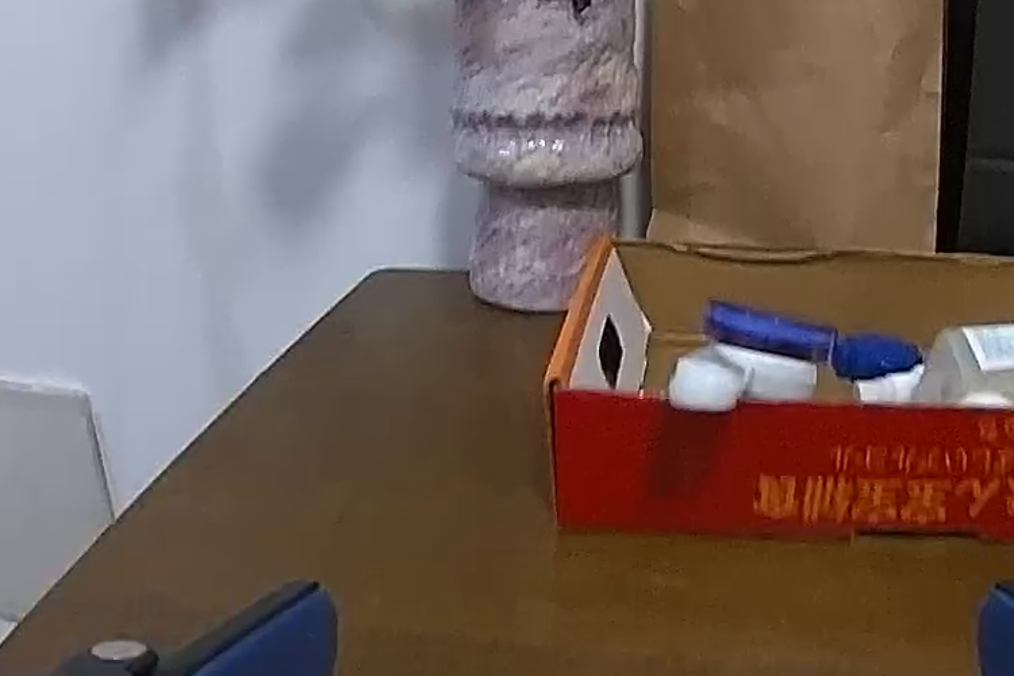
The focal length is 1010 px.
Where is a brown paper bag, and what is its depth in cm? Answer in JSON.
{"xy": [795, 88], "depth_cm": 66.6}
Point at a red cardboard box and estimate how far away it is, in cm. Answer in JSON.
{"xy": [903, 487], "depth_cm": 42.0}
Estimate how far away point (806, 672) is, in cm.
35.2
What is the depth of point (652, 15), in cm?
69.3
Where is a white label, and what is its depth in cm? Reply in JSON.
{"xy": [1005, 358], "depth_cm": 47.6}
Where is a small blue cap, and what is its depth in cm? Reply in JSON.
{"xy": [876, 358], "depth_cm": 58.9}
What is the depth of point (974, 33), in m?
0.603
